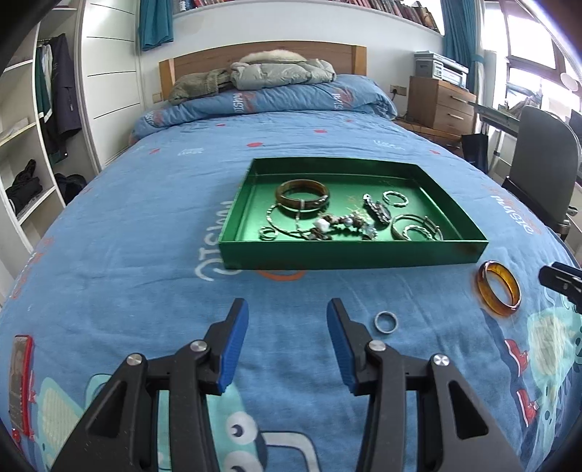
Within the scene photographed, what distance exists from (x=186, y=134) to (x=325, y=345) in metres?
0.907

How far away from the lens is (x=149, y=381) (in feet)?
0.198

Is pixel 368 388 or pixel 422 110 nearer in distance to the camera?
pixel 368 388

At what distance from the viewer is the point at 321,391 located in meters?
0.130

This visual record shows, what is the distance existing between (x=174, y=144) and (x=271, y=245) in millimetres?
679

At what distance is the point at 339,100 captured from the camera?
103.1cm

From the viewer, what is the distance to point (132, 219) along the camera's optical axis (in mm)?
294

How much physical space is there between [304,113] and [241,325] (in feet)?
3.717

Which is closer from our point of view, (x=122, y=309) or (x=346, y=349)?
(x=346, y=349)

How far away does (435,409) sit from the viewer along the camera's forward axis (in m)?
0.044

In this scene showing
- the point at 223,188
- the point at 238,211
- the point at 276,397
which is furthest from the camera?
the point at 223,188

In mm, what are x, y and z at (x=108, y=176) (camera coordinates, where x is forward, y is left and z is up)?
(506, 559, 213)

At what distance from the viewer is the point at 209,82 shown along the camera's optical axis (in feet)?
2.972

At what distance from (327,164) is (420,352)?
12.17 inches

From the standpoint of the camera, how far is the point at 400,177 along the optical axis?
35.8cm

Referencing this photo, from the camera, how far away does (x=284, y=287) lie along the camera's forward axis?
0.195 meters

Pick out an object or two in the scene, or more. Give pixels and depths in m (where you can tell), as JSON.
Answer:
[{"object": "red phone", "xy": [20, 381]}, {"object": "green tray", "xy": [349, 256], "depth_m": 0.196}, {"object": "small silver ring", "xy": [386, 321]}, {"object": "blue cartoon bedspread", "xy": [146, 236], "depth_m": 0.258}, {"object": "amber bangle", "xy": [499, 289]}]

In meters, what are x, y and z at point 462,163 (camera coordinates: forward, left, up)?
(0.510, -0.548, 0.256)
